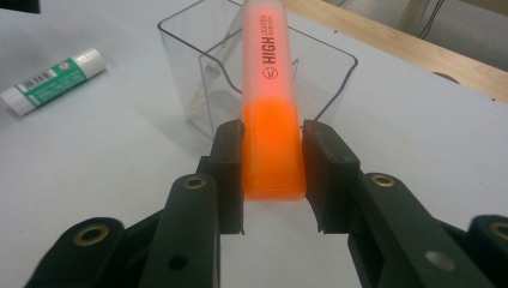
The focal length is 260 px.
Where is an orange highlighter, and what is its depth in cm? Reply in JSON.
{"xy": [272, 156], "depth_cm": 9.7}
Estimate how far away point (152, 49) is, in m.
0.325
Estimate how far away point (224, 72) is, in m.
0.163
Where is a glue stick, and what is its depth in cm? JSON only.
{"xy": [40, 89], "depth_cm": 25.4}
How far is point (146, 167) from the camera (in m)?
0.232
